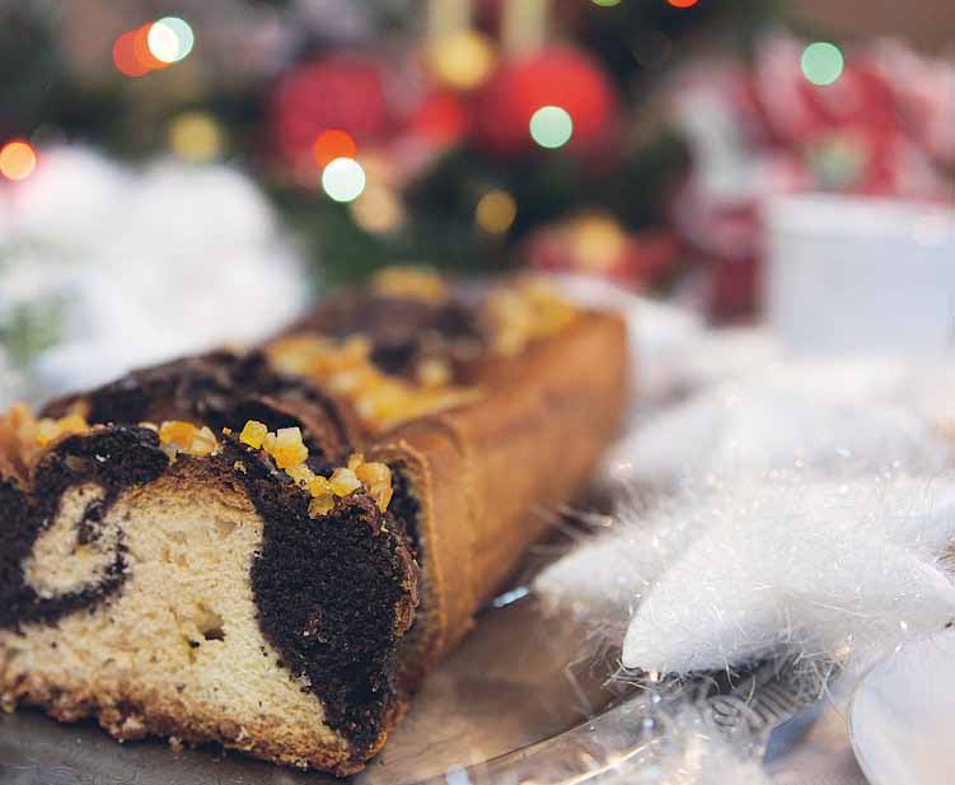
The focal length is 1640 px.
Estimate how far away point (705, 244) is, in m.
0.829
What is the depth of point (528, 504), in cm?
55.4
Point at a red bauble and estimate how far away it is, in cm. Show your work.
Location: (539, 92)
Edges: (473, 115), (613, 89)
Apparent span = √((613 − 473)² + (115 − 89)²) = 142 px
Physical span ≈ 6.8 cm
Distance from the camera = focal length × physical span ÷ apparent span = 1640 × 6.8 ÷ 142 = 78.5 cm
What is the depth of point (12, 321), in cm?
59.1
